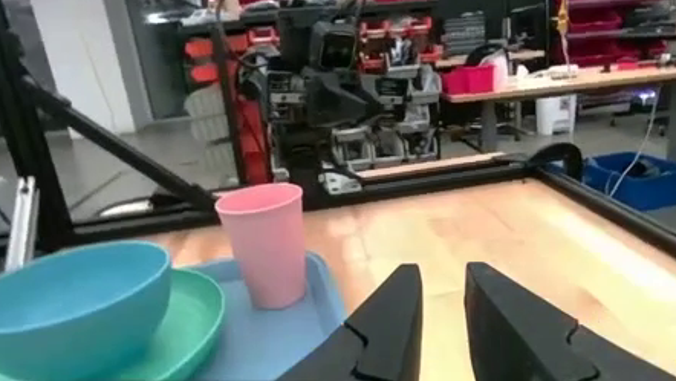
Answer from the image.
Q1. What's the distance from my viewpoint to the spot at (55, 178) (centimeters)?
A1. 72.3cm

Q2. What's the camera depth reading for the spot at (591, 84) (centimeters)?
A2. 233.8cm

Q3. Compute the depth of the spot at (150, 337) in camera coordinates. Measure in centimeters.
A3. 43.7cm

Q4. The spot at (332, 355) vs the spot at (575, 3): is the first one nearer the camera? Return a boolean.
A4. true

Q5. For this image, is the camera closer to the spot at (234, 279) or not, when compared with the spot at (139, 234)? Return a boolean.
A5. true

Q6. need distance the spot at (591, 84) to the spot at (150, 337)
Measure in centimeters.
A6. 246.1cm

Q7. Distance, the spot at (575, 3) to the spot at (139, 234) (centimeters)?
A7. 382.7cm

